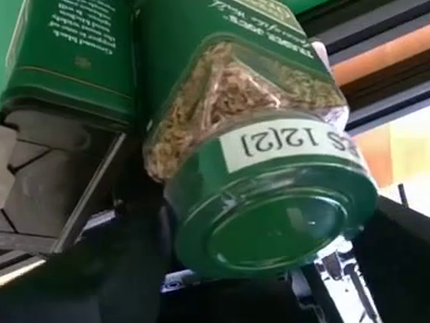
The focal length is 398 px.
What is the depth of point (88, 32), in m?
0.12
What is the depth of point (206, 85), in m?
0.09
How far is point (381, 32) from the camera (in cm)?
18.6
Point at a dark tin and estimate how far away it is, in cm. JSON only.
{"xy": [60, 95], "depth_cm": 9.5}
